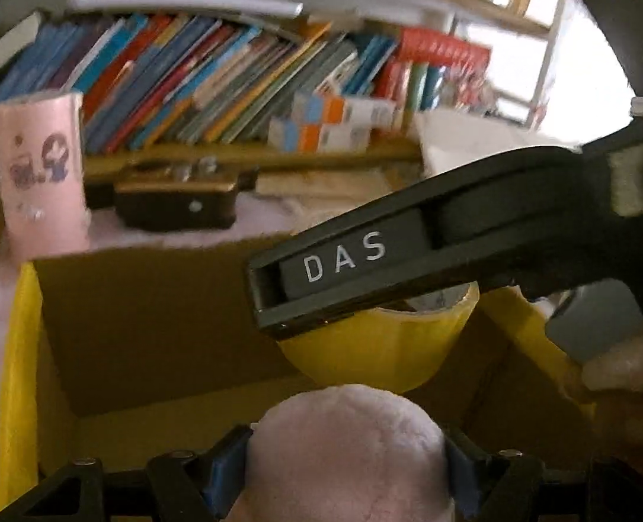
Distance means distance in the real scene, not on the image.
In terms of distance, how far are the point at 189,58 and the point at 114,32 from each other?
0.361 ft

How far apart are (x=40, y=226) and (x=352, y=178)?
0.417 meters

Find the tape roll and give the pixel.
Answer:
(381, 344)

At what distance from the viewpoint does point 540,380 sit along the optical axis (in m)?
0.195

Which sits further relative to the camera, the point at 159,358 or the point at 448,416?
the point at 448,416

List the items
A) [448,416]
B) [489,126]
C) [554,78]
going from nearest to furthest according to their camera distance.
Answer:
1. [448,416]
2. [489,126]
3. [554,78]

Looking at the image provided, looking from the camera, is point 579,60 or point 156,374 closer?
point 156,374

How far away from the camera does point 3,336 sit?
0.285m

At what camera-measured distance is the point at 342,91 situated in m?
0.652

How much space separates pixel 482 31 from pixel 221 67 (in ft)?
1.949

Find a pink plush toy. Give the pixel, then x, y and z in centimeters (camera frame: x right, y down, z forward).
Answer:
[346,451], at (0.6, 5.0, 10.9)

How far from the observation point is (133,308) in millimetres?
217

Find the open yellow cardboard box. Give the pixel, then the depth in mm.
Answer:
(11, 392), 117 mm

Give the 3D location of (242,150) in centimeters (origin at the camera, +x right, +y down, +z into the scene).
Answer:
(-10.9, -15.5, 59.6)

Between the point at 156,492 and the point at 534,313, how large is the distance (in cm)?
18.8

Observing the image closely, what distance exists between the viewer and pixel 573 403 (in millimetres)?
176

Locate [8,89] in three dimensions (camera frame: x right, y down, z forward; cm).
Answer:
(-39.3, -23.2, 42.5)

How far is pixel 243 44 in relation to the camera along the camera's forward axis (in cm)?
54.4

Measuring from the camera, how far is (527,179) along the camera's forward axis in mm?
81

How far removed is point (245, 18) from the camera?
0.529 m
